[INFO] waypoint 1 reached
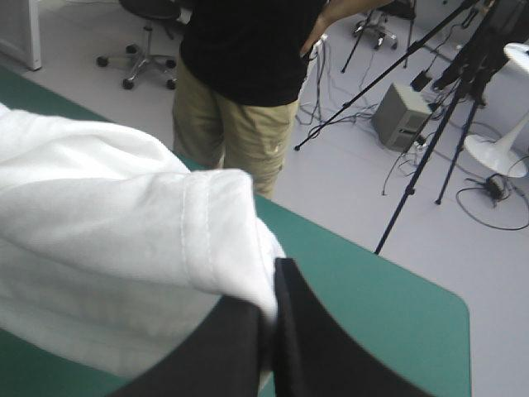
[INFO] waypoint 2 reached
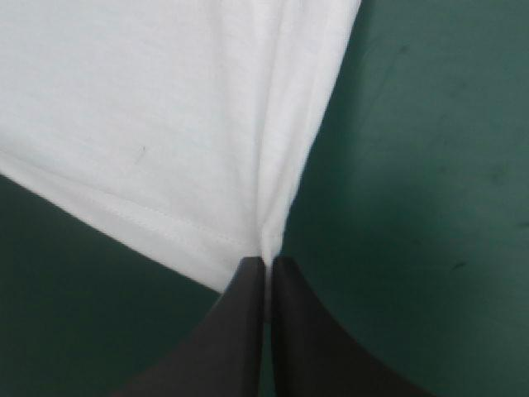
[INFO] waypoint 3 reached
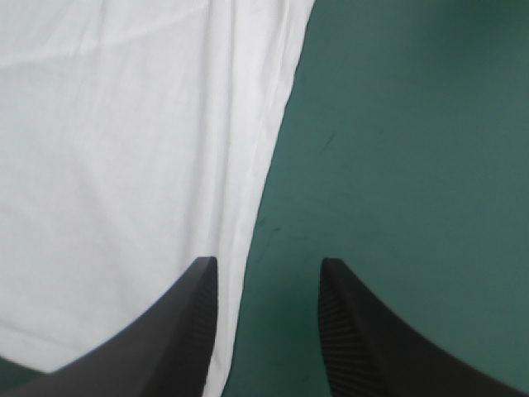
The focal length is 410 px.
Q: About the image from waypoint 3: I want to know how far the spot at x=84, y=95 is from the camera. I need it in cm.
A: 33 centimetres
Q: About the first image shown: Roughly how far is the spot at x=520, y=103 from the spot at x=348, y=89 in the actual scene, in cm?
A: 182 centimetres
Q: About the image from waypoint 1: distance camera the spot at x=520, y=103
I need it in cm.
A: 376 centimetres
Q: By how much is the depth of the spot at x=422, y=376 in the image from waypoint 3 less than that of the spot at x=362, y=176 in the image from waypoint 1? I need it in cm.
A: 227 centimetres
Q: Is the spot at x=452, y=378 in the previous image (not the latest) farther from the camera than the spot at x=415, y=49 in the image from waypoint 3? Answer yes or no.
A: no
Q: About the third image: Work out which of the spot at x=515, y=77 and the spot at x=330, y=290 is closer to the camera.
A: the spot at x=330, y=290
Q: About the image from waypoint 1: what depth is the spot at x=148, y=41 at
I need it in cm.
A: 266 centimetres
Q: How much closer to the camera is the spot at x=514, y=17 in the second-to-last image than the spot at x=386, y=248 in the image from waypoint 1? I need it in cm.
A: 178 centimetres
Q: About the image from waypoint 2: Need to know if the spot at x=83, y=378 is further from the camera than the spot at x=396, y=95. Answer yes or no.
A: yes
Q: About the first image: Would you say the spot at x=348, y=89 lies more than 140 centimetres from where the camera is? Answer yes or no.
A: yes
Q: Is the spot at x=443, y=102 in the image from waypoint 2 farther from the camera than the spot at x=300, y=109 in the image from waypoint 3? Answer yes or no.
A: no
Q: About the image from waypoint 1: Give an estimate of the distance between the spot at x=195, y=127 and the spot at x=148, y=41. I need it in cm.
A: 168 centimetres
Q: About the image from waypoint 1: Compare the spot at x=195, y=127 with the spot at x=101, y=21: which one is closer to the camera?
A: the spot at x=195, y=127
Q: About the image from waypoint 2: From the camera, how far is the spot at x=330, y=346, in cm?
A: 7 centimetres
